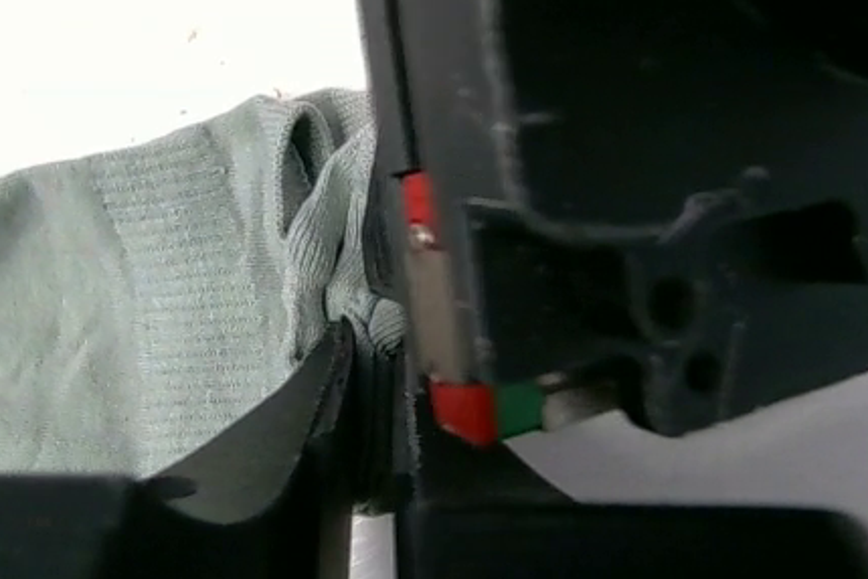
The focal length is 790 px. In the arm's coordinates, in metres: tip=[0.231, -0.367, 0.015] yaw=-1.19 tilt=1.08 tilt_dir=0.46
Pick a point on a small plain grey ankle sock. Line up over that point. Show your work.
Small plain grey ankle sock: at (81, 314)
Going straight down, the gripper lands at: (388, 345)
Offset right in the image ≈ -0.061 m
Offset up in the image ≈ 0.005 m
Image right, in the arm's axes = (cos(yaw), sin(yaw)) = (cos(-1.19), sin(-1.19)) = (0.372, -0.928)
Image up, in the arm's axes = (-sin(yaw), cos(yaw)) = (0.928, 0.372)
Move = offset right × image right + offset up × image up = -0.061 × (0.372, -0.928) + 0.005 × (0.928, 0.372) = (-0.018, 0.058) m
Goal = tip + move = (0.231, -0.367) + (-0.018, 0.058) = (0.213, -0.309) m
Distance to move = √((-0.018)² + 0.058²) = 0.061 m
Lined up to begin with (within 0.02 m)? 0.061 ≥ 0.02, so no
